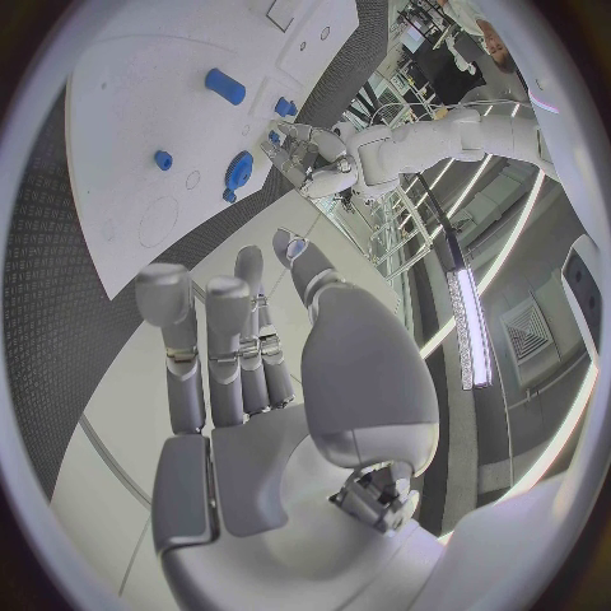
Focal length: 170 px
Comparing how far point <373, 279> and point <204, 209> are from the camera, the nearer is point <204, 209>.
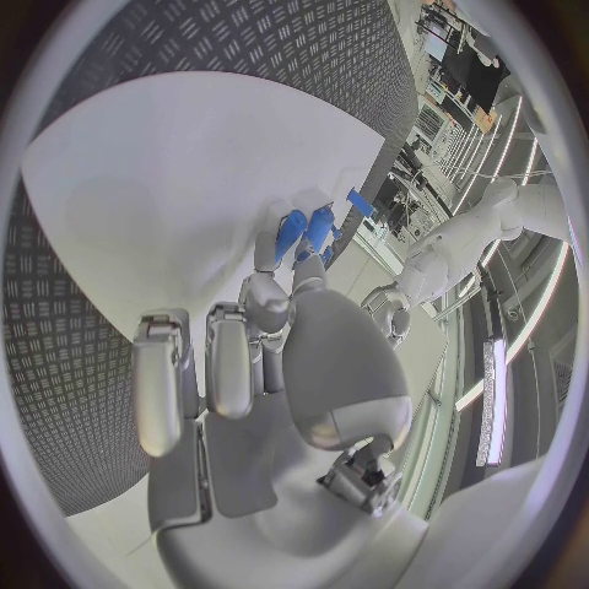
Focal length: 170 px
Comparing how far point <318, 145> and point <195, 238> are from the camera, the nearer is point <195, 238>.
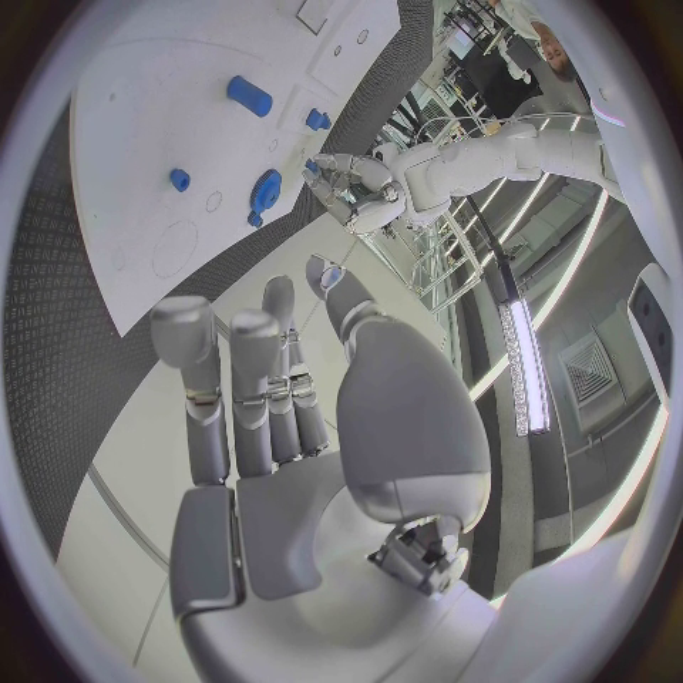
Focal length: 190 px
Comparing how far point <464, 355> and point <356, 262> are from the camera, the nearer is point <356, 262>.
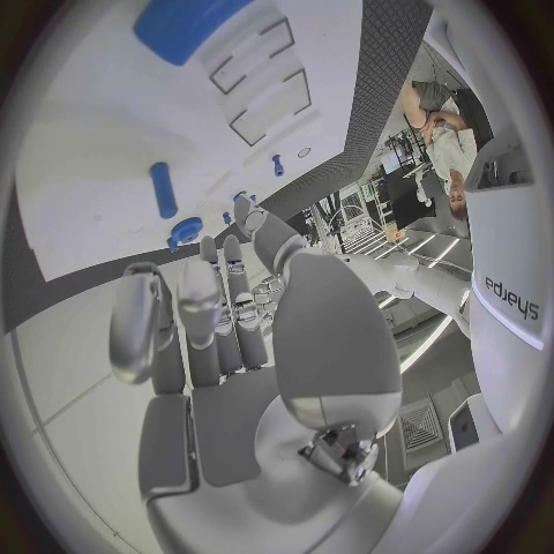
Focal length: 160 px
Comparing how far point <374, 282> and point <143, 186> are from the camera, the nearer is point <143, 186>.
